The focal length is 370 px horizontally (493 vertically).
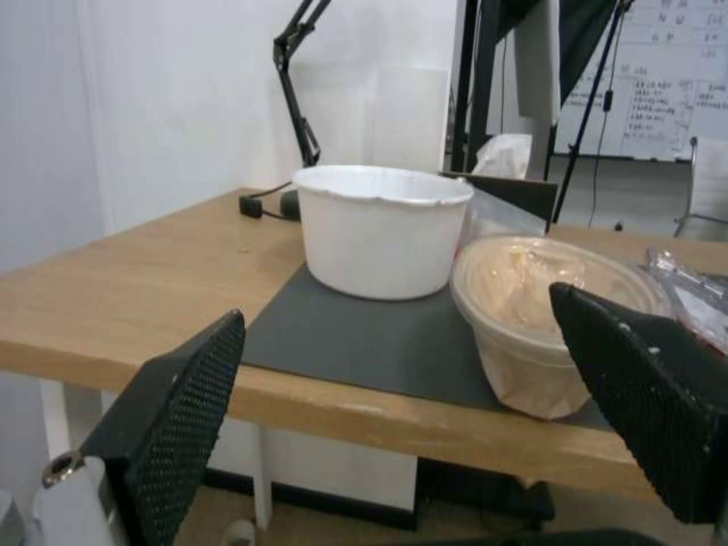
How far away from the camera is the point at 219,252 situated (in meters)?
0.54

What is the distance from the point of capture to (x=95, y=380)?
1.031 feet

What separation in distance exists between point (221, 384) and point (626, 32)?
9.562ft

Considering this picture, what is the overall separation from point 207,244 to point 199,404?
0.52 meters

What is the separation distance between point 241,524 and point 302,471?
0.658 ft

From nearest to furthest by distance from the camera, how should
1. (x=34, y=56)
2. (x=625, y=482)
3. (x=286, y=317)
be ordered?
(x=625, y=482) < (x=286, y=317) < (x=34, y=56)

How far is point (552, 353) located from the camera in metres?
0.20

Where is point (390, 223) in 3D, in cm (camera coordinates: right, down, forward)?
(2.8, -4.1, 38.3)

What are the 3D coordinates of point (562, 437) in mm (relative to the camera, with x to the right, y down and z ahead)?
(139, 85, 257)

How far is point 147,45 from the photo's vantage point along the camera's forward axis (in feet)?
2.94

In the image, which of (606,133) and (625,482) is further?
(606,133)

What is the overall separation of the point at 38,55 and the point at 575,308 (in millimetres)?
1122

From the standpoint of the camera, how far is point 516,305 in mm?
334

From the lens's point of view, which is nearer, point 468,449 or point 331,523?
point 468,449

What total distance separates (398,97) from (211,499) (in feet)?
3.46

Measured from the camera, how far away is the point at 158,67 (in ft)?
2.97

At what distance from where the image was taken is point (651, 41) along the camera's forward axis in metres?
2.21

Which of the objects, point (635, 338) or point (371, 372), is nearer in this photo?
point (635, 338)

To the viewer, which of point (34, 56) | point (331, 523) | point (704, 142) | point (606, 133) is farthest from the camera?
point (606, 133)

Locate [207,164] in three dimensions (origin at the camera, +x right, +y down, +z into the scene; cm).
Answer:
(-40.1, -21.4, 94.3)

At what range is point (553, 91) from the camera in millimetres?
1225

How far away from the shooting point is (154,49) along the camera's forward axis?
2.941 feet

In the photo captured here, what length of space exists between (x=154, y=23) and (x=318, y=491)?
3.495ft
